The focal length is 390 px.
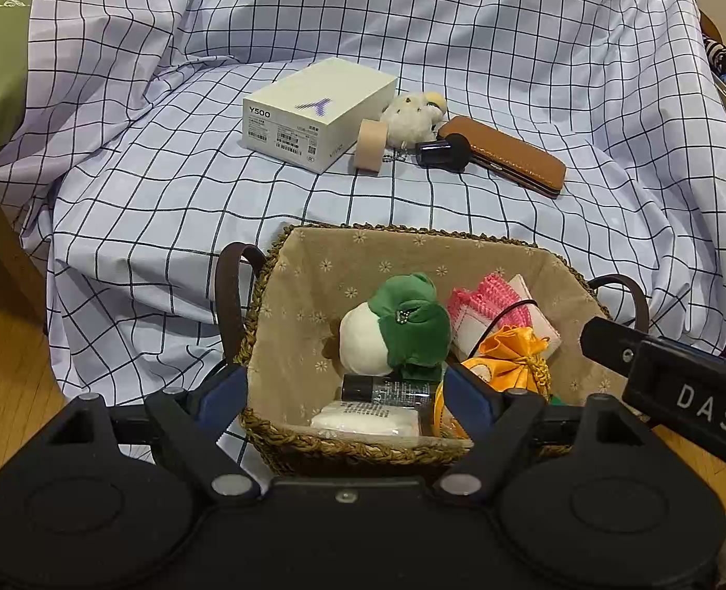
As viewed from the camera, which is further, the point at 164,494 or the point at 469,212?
the point at 469,212

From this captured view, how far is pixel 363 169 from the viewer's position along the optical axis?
35.8 cm

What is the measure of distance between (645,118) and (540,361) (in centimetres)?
40.5

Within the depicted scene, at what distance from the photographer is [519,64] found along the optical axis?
48.9 centimetres

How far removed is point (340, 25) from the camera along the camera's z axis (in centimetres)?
49.0

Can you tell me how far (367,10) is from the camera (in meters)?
0.475

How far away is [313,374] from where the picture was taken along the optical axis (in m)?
0.269

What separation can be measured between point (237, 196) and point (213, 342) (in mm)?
122

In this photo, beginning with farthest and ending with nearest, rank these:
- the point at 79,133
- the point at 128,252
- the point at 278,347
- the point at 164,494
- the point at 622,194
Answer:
the point at 622,194
the point at 79,133
the point at 128,252
the point at 278,347
the point at 164,494

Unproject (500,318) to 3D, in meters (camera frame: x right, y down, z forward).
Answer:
(0.097, 0.017, 0.263)

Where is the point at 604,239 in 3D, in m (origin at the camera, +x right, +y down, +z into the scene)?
(0.254, -0.056, 0.348)

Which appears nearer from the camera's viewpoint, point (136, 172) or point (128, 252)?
point (128, 252)

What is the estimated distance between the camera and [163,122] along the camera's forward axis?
358mm

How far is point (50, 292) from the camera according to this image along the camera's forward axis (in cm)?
31.1

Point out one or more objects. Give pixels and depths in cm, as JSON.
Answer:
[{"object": "basket", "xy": [261, 305], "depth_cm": 21.3}, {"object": "white plush toy", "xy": [410, 118], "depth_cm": 36.5}]

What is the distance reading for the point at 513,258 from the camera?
11.85 inches

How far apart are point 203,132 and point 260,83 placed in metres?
0.154

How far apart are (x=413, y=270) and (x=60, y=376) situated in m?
0.388
